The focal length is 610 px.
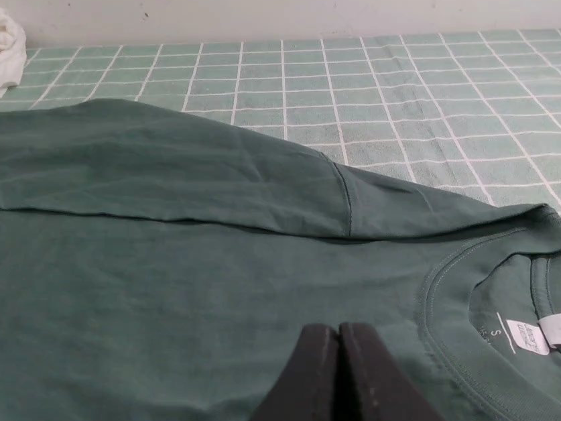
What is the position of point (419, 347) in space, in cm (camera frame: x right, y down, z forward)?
(7.3, 7.2, 31.5)

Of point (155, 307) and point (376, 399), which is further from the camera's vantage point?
point (155, 307)

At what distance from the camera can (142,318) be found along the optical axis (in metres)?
0.347

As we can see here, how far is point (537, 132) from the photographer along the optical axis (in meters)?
0.514

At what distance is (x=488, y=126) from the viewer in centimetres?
52.9

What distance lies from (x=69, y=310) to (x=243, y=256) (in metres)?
0.106

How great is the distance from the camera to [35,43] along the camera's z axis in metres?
0.759

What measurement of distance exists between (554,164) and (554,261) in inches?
5.01

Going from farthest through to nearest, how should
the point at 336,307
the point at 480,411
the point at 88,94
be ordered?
the point at 88,94 → the point at 336,307 → the point at 480,411

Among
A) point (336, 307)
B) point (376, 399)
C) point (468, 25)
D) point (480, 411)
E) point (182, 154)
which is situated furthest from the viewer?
point (468, 25)

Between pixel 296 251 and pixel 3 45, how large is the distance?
1.575 feet

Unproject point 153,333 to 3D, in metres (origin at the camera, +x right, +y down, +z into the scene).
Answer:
(-0.069, 0.067, 0.338)

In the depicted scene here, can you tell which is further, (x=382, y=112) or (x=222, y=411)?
(x=382, y=112)

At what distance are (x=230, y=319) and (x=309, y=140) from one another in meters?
0.222

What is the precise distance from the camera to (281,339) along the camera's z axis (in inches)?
12.92

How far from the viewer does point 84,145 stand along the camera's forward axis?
50.6cm

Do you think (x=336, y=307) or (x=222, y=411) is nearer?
(x=222, y=411)

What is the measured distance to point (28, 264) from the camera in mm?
393

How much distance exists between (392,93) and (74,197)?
0.316 meters

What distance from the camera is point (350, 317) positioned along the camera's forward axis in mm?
339

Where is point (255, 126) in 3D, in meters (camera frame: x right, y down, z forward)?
(-0.023, -0.076, 0.548)

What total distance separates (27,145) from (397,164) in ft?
0.998

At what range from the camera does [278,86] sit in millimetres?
623
